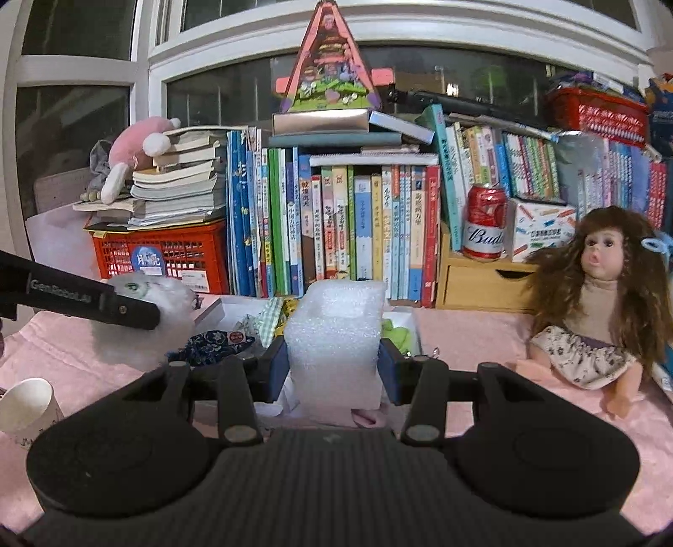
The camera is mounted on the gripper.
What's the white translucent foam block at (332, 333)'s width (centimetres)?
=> 3.9 centimetres
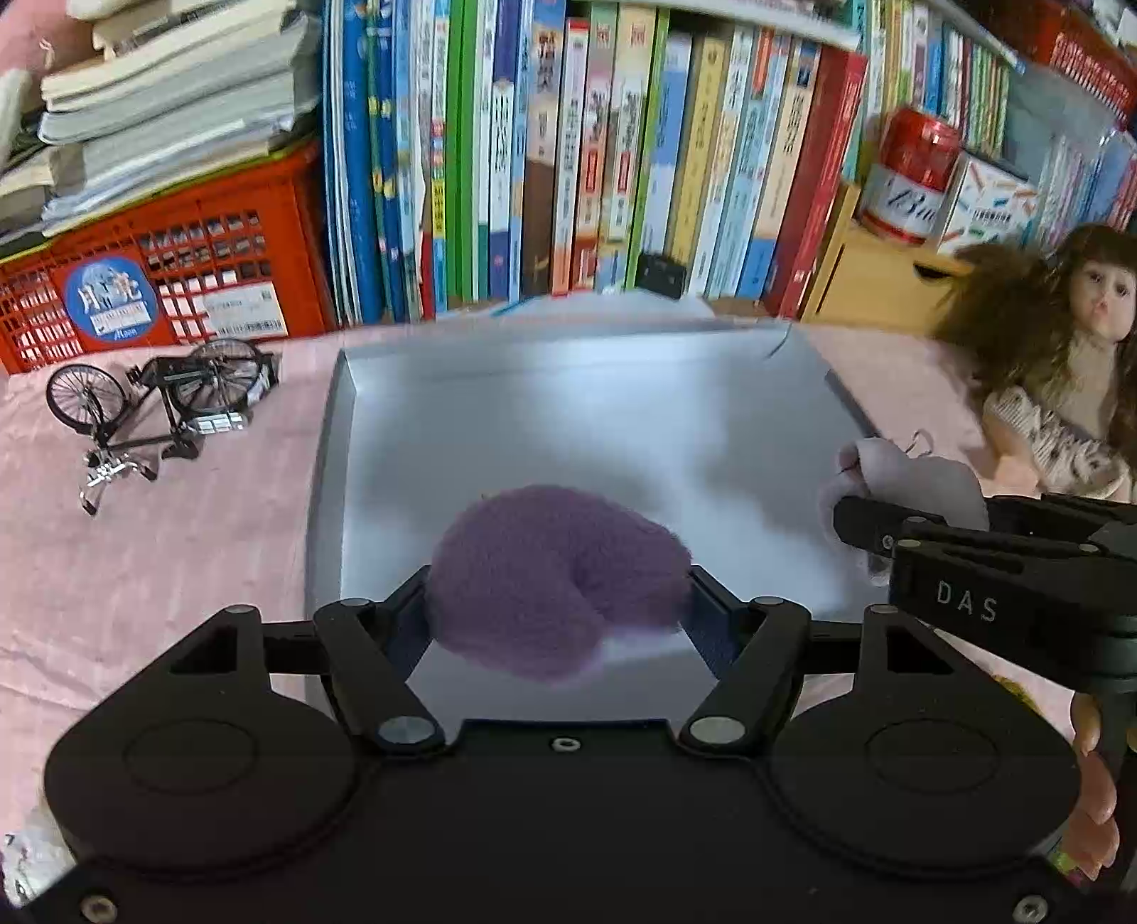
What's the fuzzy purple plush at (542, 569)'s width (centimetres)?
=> 6.6 centimetres
